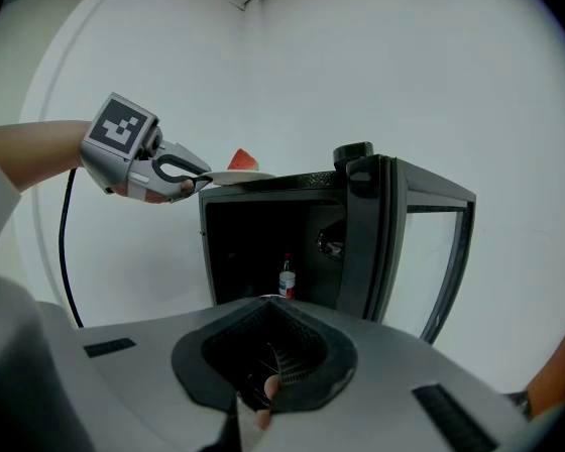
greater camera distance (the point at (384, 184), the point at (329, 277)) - the point at (329, 277)
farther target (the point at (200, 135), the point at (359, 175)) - the point at (200, 135)
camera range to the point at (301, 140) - 601 mm
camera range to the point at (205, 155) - 599 mm
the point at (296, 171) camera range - 635 mm
